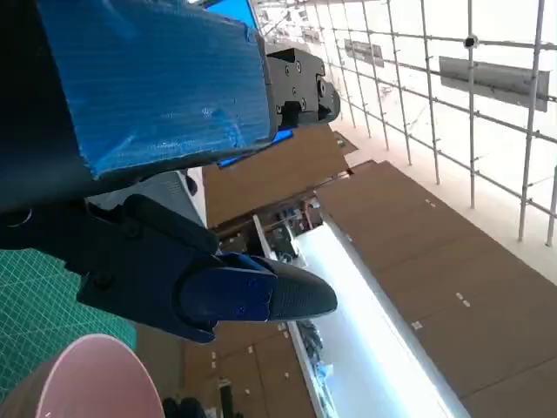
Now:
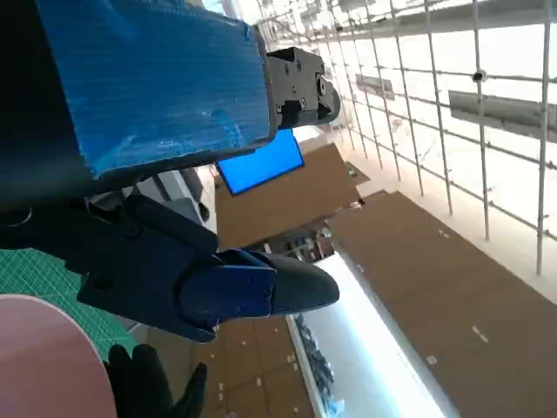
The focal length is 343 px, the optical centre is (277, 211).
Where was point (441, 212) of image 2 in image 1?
[428, 181]
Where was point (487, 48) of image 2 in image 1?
[480, 11]
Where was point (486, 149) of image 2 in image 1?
[475, 118]
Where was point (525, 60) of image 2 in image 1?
[518, 24]
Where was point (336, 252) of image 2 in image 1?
[324, 223]
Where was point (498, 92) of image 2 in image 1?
[489, 59]
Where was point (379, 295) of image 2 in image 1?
[366, 264]
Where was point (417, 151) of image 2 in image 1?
[405, 120]
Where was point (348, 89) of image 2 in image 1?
[336, 54]
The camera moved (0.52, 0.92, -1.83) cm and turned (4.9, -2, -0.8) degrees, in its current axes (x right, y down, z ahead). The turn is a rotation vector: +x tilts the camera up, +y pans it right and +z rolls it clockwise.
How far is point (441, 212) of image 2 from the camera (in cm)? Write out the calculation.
Match in image 1: (428, 181)
Lens distortion: small
With the camera's turn undone = (428, 181) rotated by (-4.9, 2, 0.8) degrees = (442, 212)
Parallax in x = 442 - 441 = 1 px, too small to triangulate
Estimated depth ≈ 385.9 cm
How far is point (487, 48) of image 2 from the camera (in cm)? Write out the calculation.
Match in image 1: (480, 11)
Lens distortion: small
With the camera's turn undone = (480, 11) rotated by (-4.9, 2, 0.8) degrees = (490, 48)
Parallax in x = 490 - 487 = 3 px, too small to triangulate
Estimated depth ≈ 265.0 cm
